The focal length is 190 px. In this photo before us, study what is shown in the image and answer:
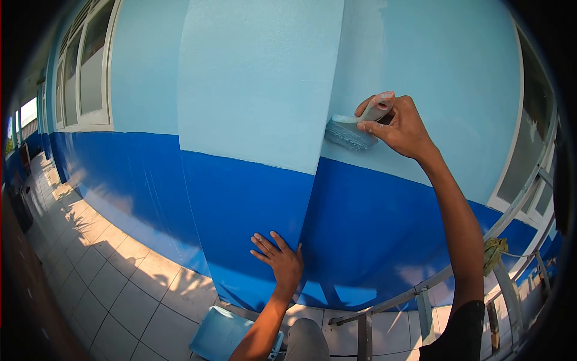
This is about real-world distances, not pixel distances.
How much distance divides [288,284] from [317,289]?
413mm

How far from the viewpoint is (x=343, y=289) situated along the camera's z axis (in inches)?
30.27

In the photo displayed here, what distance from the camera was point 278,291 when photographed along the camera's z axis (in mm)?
433

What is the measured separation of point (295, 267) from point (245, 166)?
0.293 meters

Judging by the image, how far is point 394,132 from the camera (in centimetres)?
21.9

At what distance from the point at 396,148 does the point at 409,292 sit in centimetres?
57.3

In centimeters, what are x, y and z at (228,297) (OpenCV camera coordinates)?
(-29.1, 55.4, 78.3)

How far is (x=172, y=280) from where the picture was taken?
2.744 ft

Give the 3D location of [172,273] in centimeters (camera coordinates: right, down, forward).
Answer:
(-68.7, 51.8, 87.7)

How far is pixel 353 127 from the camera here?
304 millimetres

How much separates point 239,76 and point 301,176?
22.7 centimetres

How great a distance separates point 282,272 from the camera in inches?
18.17

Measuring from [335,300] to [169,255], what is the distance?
1.013 meters

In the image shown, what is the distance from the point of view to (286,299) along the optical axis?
16.10 inches

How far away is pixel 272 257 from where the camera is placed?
0.485 meters

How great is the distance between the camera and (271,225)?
44.2 centimetres

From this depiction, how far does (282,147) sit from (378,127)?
0.173 m

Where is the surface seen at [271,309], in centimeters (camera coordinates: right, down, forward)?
(-3.5, 30.1, 38.6)
